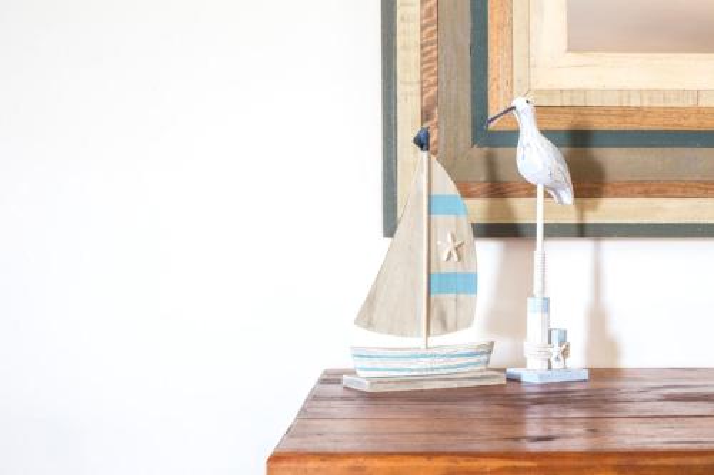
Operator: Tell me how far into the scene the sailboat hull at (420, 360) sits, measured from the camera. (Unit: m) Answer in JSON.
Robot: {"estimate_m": 1.626}
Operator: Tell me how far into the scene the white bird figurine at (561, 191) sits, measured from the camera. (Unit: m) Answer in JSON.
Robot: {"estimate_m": 1.761}
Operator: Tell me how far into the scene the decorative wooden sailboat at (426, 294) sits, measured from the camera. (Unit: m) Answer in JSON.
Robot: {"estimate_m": 1.645}
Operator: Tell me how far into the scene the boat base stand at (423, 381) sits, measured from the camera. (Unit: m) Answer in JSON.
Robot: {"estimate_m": 1.615}
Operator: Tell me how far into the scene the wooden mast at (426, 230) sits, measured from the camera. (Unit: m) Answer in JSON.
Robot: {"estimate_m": 1.650}
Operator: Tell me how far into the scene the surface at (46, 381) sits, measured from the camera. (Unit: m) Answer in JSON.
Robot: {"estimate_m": 1.853}
